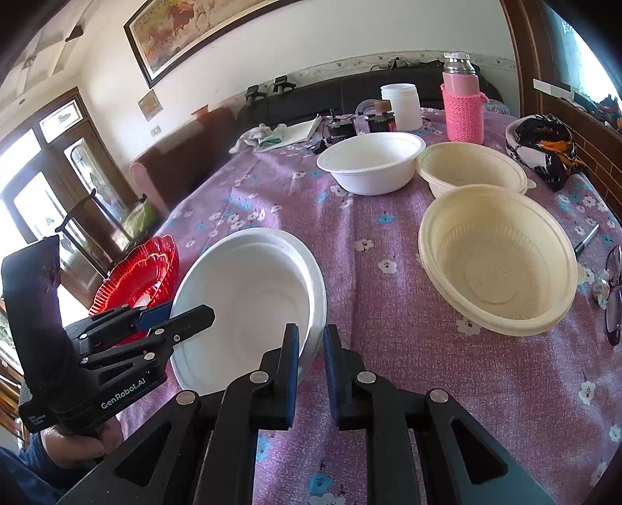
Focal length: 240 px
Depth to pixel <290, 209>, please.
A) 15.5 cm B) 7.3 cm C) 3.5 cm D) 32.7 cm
D
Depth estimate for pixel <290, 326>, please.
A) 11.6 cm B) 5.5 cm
A
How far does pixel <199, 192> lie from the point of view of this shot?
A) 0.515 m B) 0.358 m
A
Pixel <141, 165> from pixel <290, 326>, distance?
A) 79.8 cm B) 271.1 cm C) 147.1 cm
C
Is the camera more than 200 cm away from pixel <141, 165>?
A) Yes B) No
B
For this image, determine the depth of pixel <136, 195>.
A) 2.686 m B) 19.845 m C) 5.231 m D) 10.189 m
A
